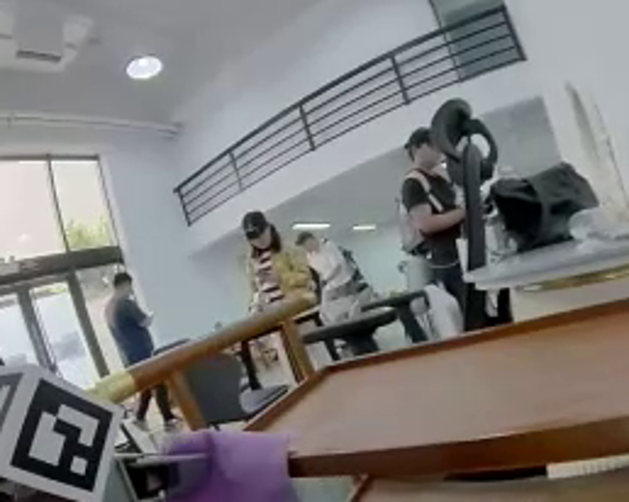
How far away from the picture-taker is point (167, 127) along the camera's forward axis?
6.379 meters

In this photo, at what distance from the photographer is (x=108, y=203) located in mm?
5521

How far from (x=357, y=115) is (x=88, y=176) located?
3.936 m

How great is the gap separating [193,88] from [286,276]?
5.299 m

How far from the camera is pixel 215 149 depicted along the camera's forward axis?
594.5 cm

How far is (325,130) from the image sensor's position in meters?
4.747

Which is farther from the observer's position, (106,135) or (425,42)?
(106,135)

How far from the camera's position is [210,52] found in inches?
233.16

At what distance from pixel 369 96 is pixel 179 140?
3547 millimetres

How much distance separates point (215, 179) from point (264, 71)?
170.5cm

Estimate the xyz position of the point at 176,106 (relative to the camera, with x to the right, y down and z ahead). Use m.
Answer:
(-2.376, -2.525, 6.527)

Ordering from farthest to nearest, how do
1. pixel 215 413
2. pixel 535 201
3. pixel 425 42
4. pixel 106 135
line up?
pixel 106 135 > pixel 425 42 > pixel 215 413 > pixel 535 201

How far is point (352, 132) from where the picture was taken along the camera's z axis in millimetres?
4502

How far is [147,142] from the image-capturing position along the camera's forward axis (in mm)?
6234

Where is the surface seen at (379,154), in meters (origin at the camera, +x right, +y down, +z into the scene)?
(0.708, -1.119, 4.300)

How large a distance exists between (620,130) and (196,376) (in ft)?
6.154

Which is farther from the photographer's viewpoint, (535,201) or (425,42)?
(425,42)

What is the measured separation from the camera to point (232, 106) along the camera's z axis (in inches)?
225.52

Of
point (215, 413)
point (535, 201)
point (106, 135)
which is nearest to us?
point (535, 201)

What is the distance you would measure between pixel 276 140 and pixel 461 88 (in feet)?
8.194

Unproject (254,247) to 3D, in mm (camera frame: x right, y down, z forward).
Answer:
(-351, -26, 2253)

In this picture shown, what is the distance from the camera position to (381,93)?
4.330 meters
